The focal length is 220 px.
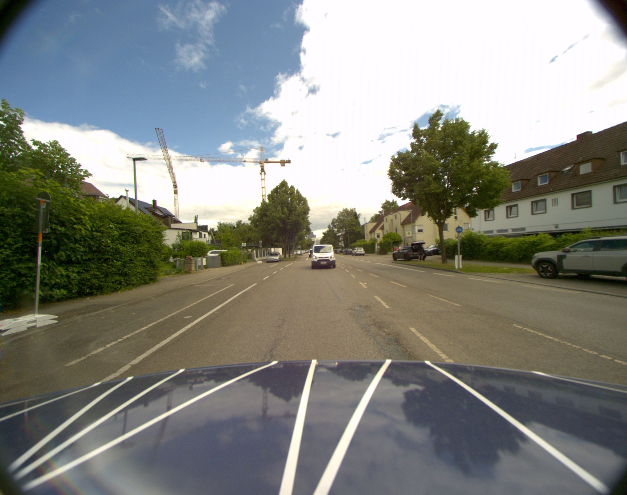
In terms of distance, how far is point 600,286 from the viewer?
7879 mm

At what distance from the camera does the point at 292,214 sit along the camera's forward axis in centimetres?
3477

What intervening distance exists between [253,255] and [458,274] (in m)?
26.4

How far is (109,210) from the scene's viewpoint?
28.9 ft

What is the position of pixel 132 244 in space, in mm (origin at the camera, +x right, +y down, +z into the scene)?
(-7630, -208, 9222)

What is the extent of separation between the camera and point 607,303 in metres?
6.07

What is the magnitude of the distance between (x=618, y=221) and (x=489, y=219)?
10.8m

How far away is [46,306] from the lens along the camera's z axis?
268 inches

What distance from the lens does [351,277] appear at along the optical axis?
12.5 meters

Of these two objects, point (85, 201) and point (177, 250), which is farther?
point (177, 250)

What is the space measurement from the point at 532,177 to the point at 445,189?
58.0 feet

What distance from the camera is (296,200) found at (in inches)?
1359

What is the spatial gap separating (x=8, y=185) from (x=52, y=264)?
2.32m

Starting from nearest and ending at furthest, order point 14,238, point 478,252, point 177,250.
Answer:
point 14,238, point 478,252, point 177,250

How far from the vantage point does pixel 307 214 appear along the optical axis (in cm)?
3558

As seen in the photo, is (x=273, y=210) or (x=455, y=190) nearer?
(x=455, y=190)

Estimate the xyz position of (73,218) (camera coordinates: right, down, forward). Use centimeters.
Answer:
(-757, -97, 690)

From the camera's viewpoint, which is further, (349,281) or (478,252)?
(478,252)

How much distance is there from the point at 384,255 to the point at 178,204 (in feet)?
226

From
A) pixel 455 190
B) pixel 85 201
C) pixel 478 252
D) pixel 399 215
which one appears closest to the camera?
pixel 85 201

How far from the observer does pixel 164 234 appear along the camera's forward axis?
11572mm

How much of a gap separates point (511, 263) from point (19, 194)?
24.2 metres

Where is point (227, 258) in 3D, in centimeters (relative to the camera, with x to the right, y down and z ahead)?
(-849, 78, 2137)
